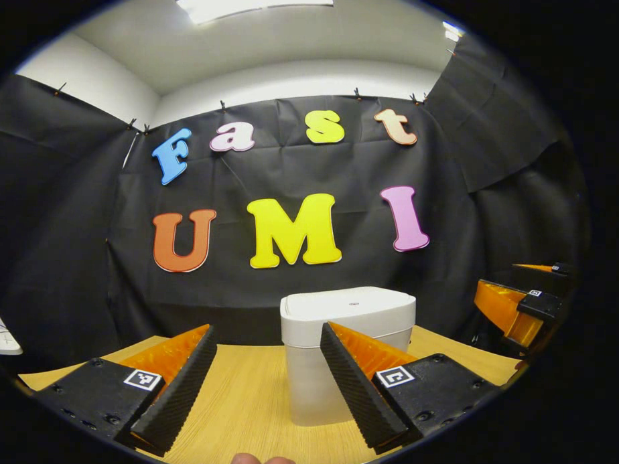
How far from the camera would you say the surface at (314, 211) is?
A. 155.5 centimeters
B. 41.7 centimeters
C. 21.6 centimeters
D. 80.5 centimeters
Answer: D
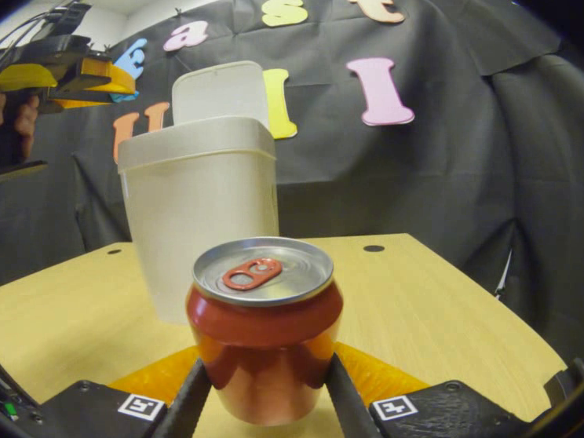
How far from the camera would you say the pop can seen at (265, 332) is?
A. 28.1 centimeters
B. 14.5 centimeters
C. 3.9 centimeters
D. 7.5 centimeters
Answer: D
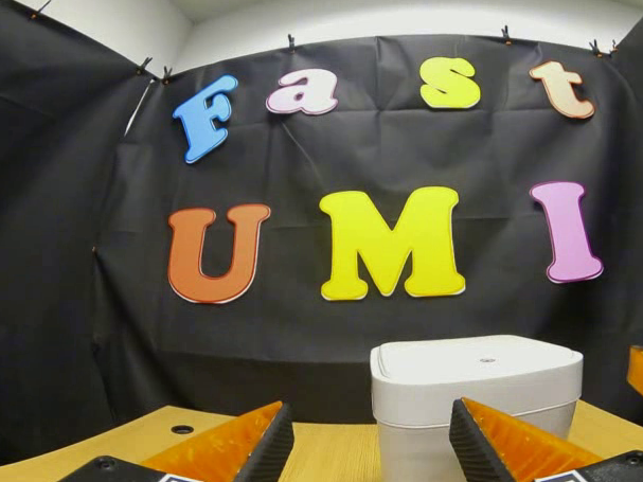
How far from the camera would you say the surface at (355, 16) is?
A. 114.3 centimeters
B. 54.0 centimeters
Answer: A
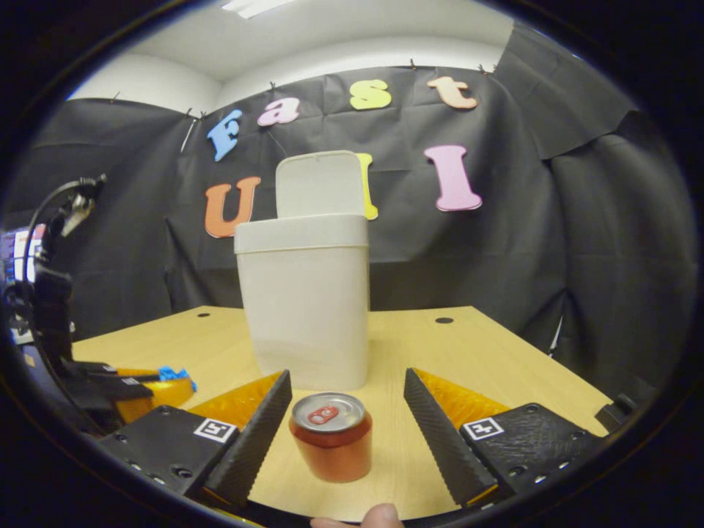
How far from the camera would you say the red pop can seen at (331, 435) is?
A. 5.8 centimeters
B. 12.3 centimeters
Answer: B
